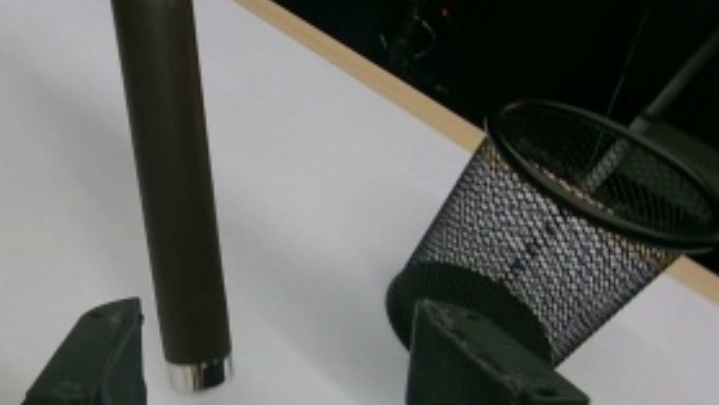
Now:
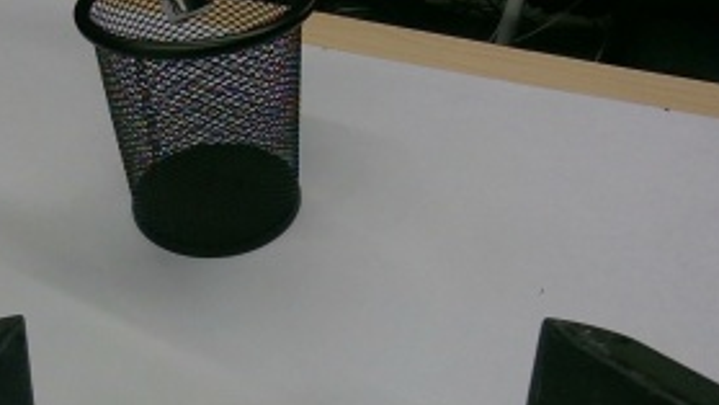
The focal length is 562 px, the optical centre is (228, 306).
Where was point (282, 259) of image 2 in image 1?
out of view
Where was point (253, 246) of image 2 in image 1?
hidden
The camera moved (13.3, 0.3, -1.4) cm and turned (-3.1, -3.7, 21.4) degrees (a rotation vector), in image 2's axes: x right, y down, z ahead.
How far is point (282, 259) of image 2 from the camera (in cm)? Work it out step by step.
Same point in image 1: out of view, so can't triangulate
Depth by eye ≈ 25.1 cm
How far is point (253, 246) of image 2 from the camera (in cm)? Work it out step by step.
Same point in image 1: hidden, so can't triangulate
Depth by eye ≈ 25.5 cm
